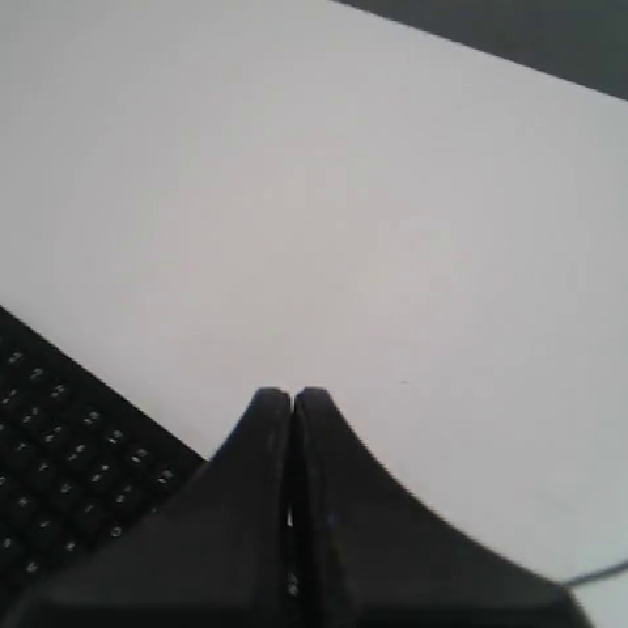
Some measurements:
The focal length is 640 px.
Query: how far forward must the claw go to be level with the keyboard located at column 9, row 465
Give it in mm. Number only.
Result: 205
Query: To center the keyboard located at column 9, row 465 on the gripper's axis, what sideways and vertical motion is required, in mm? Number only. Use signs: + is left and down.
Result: (151, 144)
